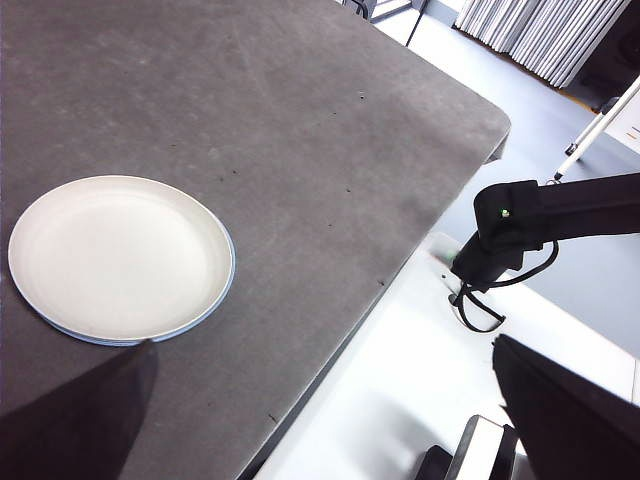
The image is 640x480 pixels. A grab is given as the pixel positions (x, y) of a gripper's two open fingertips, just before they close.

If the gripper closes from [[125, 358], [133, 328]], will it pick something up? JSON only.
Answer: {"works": true}

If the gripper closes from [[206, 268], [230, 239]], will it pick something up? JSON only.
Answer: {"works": false, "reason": "slips"}

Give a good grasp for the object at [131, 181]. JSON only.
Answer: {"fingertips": [[195, 253], [241, 252]]}

